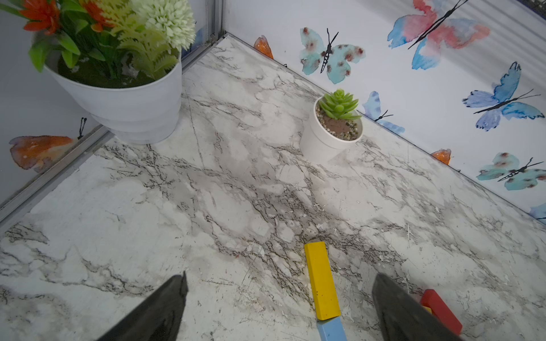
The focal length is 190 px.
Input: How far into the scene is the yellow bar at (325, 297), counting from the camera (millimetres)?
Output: 260
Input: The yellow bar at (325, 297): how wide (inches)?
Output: 1.3
